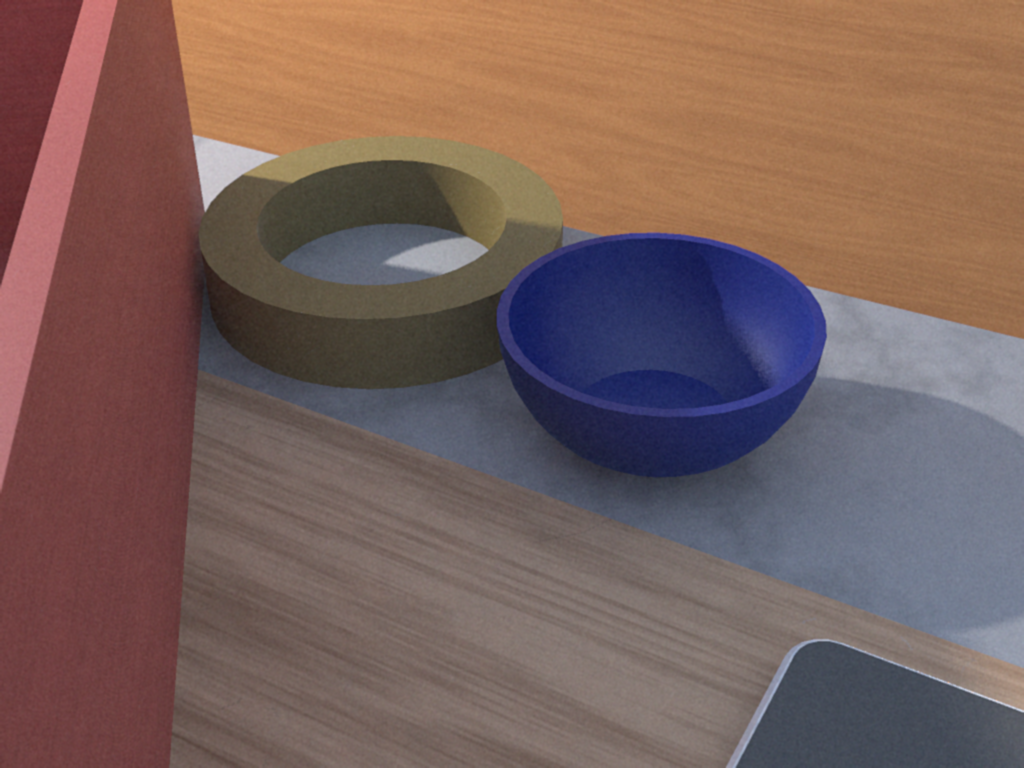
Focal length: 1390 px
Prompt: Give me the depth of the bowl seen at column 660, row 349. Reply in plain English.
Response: The range from the camera to the bowl seen at column 660, row 349 is 0.394 meters.

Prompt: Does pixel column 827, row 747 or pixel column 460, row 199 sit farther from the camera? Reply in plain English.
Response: For pixel column 827, row 747 versus pixel column 460, row 199, the deeper object is pixel column 460, row 199.

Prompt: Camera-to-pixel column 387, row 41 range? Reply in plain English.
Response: In this image, the depth of pixel column 387, row 41 is roughly 0.711 meters.

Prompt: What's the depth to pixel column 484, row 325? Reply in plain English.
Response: The camera is separated from pixel column 484, row 325 by 0.393 meters.

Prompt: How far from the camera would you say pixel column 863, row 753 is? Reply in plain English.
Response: Pixel column 863, row 753 lies at roughly 0.280 meters from the camera.

